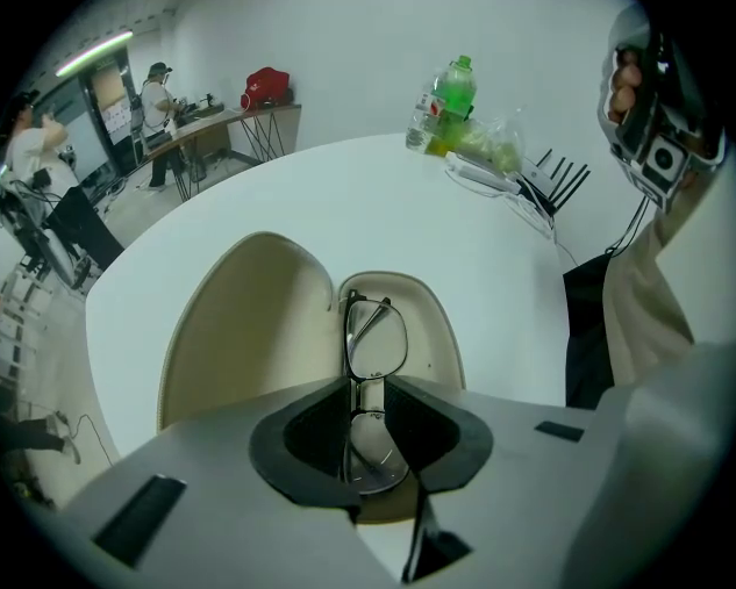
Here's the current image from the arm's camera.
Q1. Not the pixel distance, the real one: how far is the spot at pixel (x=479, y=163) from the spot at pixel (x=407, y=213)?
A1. Estimated: 0.354 m.

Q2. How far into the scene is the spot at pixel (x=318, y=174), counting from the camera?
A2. Looks like 0.244 m.

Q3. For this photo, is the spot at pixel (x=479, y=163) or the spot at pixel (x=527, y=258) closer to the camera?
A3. Pretty sure it's the spot at pixel (x=527, y=258).

